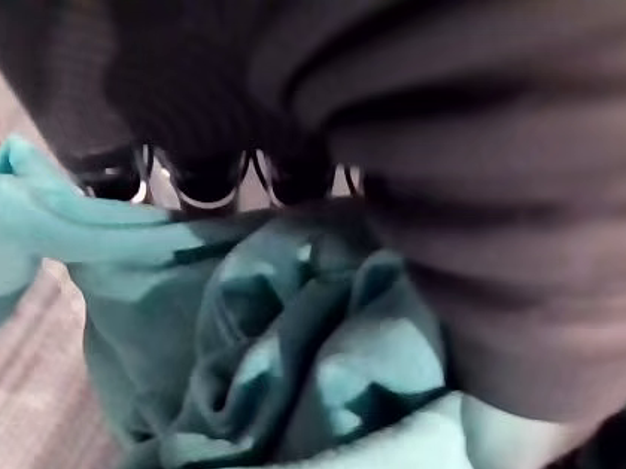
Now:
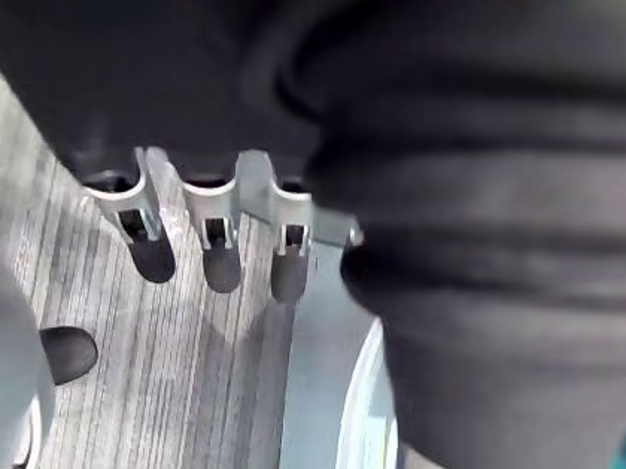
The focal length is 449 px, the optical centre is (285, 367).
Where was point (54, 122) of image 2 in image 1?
on the gripper
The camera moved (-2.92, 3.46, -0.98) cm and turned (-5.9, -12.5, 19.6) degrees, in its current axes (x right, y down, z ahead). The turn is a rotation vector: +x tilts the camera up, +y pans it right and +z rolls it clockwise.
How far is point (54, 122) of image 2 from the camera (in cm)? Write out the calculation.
In image 1: it moves with the camera, so can't triangulate
Depth by eye ≈ 8.3 cm
